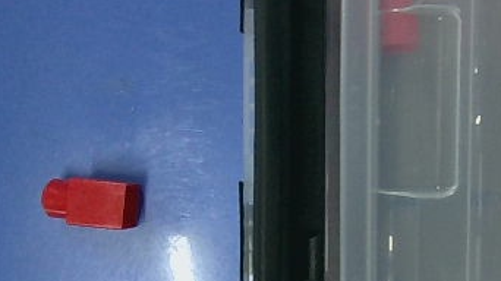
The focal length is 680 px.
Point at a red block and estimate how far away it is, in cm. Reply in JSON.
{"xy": [91, 201], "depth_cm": 45.1}
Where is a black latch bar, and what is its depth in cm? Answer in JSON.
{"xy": [287, 106], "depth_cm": 30.5}
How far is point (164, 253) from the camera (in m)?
0.476
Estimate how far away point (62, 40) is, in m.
0.466
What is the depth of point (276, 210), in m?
0.307
